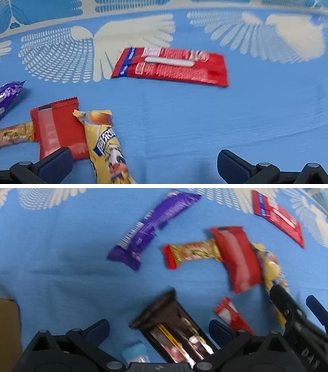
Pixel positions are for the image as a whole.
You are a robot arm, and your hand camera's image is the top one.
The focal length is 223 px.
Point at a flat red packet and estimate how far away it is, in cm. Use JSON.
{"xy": [171, 68], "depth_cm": 26.2}
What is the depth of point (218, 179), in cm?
16.5
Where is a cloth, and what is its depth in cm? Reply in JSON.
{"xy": [266, 122], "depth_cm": 19.9}
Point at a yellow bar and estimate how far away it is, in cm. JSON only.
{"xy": [115, 157], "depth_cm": 16.2}
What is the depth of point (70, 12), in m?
0.348
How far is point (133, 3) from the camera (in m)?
0.350
